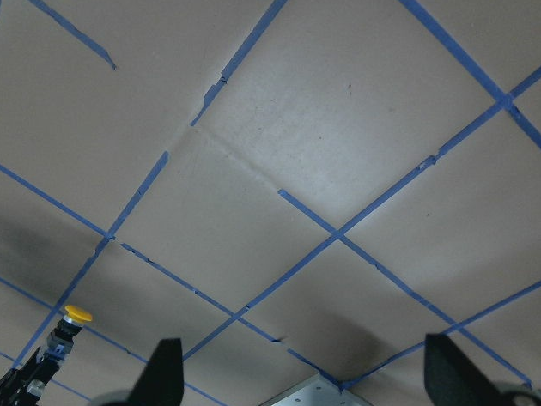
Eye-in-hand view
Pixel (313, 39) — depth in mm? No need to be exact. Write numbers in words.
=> four hundred five millimetres
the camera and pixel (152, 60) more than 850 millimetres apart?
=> no
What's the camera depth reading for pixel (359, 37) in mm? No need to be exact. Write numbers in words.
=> three hundred ninety-eight millimetres
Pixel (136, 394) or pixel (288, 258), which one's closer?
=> pixel (136, 394)
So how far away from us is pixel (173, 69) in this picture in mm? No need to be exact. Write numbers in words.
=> four hundred forty-three millimetres
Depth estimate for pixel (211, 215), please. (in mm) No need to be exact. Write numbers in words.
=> five hundred fifty millimetres
